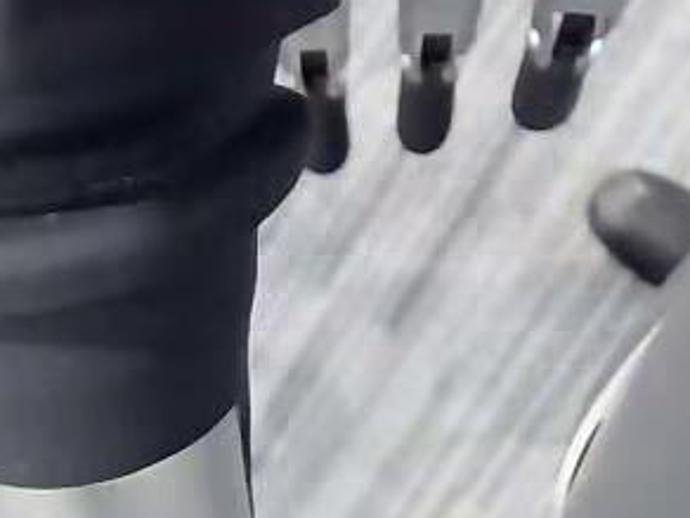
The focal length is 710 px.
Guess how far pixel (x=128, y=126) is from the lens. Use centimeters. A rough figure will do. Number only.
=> 5
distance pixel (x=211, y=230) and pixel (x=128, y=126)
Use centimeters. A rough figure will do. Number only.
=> 1
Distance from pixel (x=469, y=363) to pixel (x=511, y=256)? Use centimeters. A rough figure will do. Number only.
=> 9
